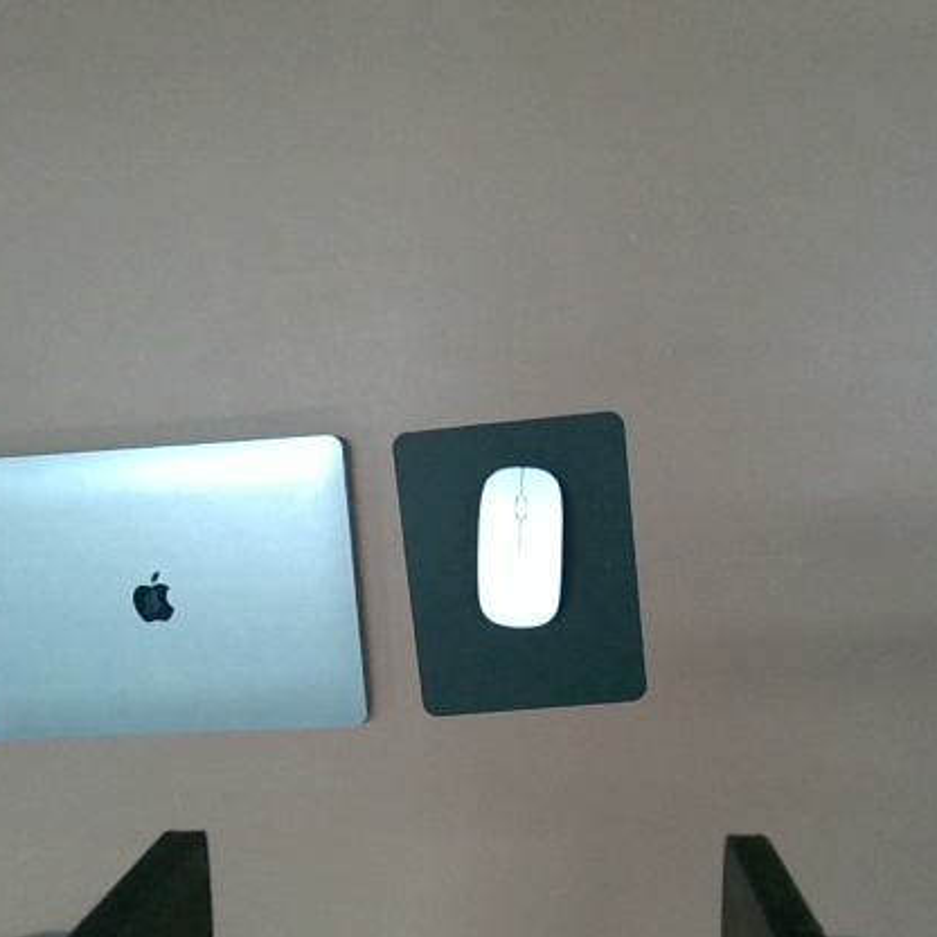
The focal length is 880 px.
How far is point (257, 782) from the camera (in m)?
0.661
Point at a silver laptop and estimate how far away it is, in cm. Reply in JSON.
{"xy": [165, 586], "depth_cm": 63.8}
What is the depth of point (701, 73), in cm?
58.2
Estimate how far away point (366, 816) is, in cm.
66.0
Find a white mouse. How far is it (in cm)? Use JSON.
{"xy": [521, 505], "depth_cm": 60.8}
